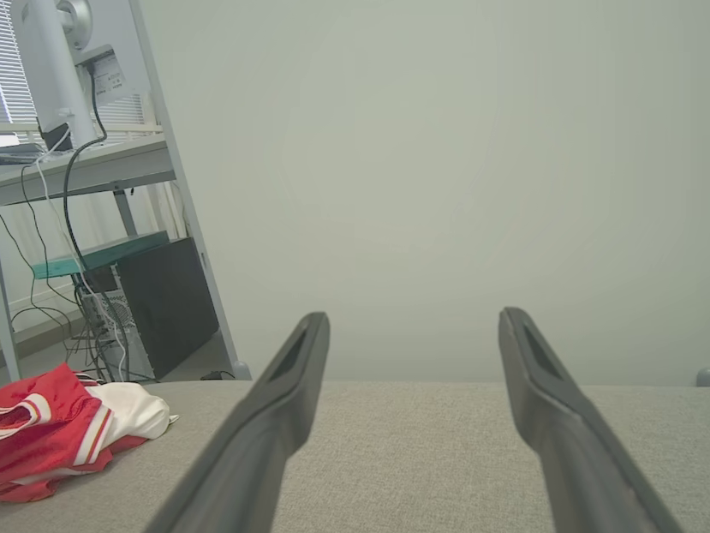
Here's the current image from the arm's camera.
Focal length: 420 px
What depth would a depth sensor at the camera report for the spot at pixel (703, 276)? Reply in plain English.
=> In this image, the depth of the spot at pixel (703, 276) is roughly 57.8 cm.
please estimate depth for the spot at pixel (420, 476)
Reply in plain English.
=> From the lens, the spot at pixel (420, 476) is about 33.3 cm away.
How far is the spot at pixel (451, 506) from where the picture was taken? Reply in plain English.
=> From the lens, the spot at pixel (451, 506) is about 29.7 cm away.
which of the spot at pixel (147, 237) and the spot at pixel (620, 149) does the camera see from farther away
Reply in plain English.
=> Checking the spot at pixel (147, 237) against the spot at pixel (620, 149), the farther from the camera turns out to be the spot at pixel (147, 237).
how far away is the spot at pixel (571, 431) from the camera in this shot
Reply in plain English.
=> From the lens, the spot at pixel (571, 431) is about 6.8 cm away.
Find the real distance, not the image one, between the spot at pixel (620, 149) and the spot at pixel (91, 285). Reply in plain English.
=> Going straight from the spot at pixel (620, 149) to the spot at pixel (91, 285) covers 168.7 cm.
